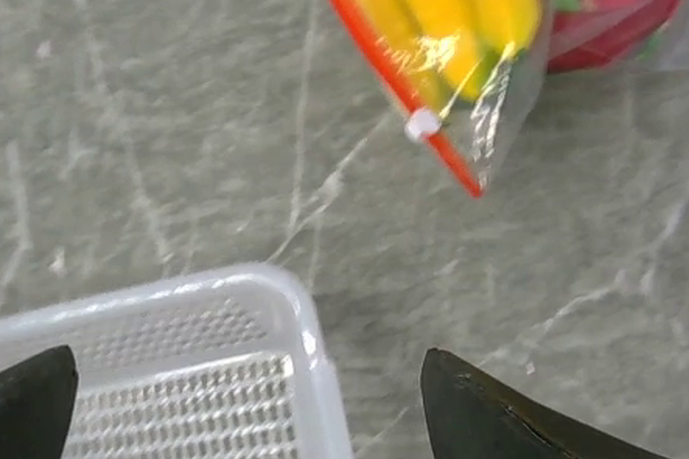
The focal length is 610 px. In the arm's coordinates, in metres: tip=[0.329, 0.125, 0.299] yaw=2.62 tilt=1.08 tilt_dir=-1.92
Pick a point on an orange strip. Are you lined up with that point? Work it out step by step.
Orange strip: pixel (342, 3)
Spot straight below the gripper: (392, 387)
Gap right in the picture ≈ -0.006 m
Gap up in the picture ≈ 0.210 m
Picture right, in the arm's axes = (cos(yaw), sin(yaw)) = (cos(2.62), sin(2.62)) = (-0.867, 0.498)
Picture up, in the arm's axes = (-sin(yaw), cos(yaw)) = (-0.498, -0.867)
Move = gap right × picture right + gap up × picture up = -0.006 × (-0.867, 0.498) + 0.210 × (-0.498, -0.867) = (-0.099, -0.185) m
New position = tip + move = (0.329, 0.125) + (-0.099, -0.185) = (0.230, -0.060) m
Distance to move = √((-0.099)² + (-0.185)²) = 0.210 m
Lined up (within 0.02 m)? 0.210 ≥ 0.02, so no
